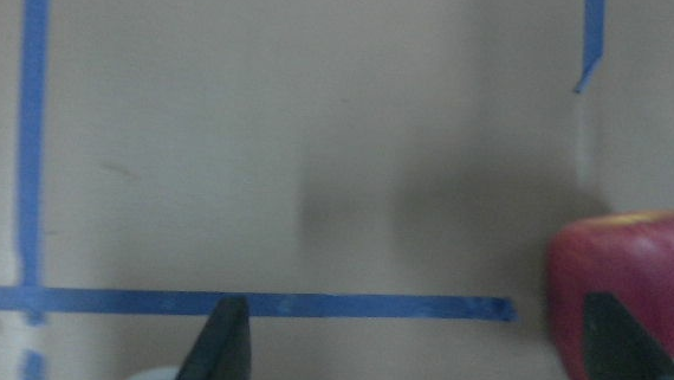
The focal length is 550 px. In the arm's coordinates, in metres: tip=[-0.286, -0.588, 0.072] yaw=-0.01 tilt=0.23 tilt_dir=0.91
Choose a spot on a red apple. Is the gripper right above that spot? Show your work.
Red apple: pixel (667, 262)
Going straight down, the gripper lands at: (374, 253)
Gap right in the image ~ 0.100 m
Gap up in the image ~ 0.002 m
Image right, in the arm's axes = (cos(yaw), sin(yaw)) = (cos(-0.01), sin(-0.01)) = (1.000, -0.010)
Image up, in the arm's axes = (-sin(yaw), cos(yaw)) = (0.010, 1.000)
Move = gap right * image right + gap up * image up = 0.100 * (1.000, -0.010) + 0.002 * (0.010, 1.000) = (0.100, 0.001) m
New position = tip + move = (-0.286, -0.588) + (0.100, 0.001) = (-0.186, -0.587) m
Length of the move = sqrt(0.100**2 + 0.001**2) = 0.100 m
Lined up (within 0.02 m)? 0.100 >= 0.02, so no
